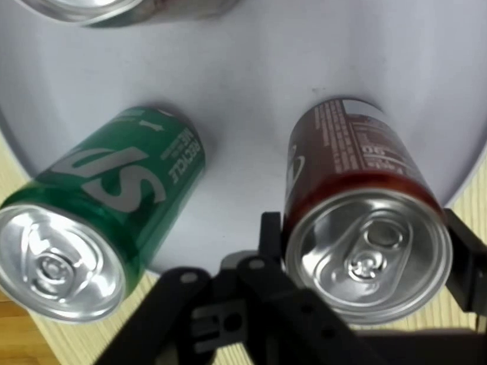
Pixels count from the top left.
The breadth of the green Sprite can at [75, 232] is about 5.1 cm.
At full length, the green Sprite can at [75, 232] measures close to 11.1 cm.
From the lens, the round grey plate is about 20.6 cm away.
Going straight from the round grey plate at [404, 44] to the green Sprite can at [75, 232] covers 16.4 cm.
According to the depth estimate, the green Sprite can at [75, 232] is 14.6 cm from the camera.
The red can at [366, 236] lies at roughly 14.1 cm from the camera.
